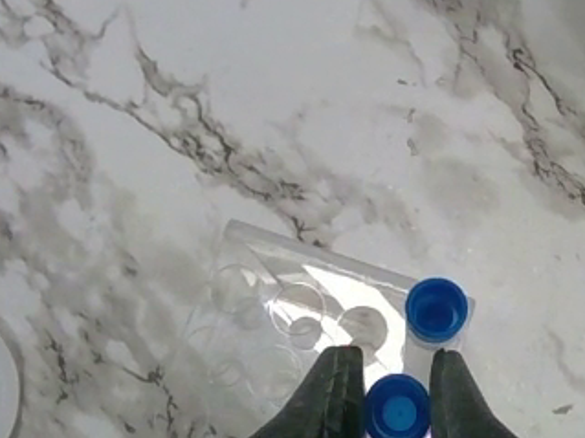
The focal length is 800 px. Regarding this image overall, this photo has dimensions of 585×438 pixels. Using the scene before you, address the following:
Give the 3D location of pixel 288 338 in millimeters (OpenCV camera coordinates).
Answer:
(0, 38, 255)

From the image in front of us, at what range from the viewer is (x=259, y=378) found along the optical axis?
0.825ft

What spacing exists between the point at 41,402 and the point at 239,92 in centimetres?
12.2

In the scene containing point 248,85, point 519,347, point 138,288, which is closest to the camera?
point 519,347

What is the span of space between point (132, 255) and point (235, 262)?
0.034 meters

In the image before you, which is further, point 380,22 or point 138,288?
point 380,22

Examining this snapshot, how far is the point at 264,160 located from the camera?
0.280 m

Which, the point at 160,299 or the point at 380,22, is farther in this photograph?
the point at 380,22

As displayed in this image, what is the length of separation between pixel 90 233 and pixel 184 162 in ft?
0.127

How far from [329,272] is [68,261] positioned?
85mm

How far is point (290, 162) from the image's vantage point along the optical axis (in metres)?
0.279

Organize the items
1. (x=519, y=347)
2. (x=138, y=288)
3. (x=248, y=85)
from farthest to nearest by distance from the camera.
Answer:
1. (x=248, y=85)
2. (x=138, y=288)
3. (x=519, y=347)

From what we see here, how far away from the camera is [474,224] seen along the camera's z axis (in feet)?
0.865

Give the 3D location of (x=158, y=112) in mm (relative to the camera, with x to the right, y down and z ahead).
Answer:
(-45, -37, 291)

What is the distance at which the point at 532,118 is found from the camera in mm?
276

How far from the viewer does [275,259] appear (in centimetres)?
26.6

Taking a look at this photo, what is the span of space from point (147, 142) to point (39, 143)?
3.7cm

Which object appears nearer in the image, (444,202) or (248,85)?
(444,202)

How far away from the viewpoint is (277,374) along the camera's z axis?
25.1cm

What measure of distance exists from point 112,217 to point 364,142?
0.288ft

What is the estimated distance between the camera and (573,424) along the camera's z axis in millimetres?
235

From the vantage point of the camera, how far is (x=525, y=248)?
0.258 m

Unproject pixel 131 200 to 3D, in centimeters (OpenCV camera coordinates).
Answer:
(-5.2, -0.6, 28.0)
